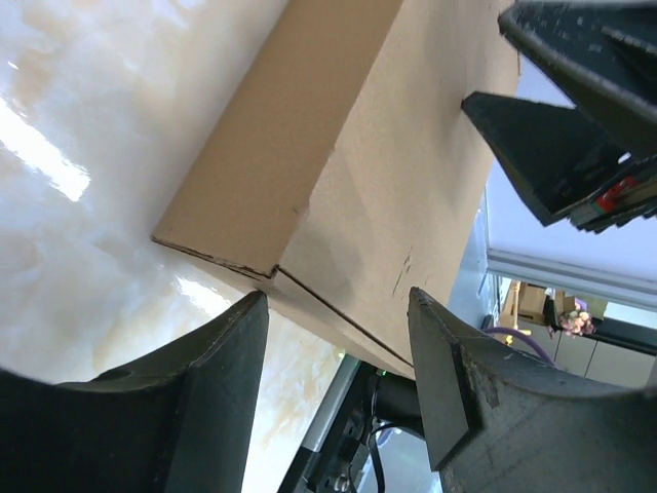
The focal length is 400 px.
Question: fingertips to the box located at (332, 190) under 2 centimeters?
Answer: No

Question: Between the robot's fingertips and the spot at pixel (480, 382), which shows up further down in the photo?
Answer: The spot at pixel (480, 382)

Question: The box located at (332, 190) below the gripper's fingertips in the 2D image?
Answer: No

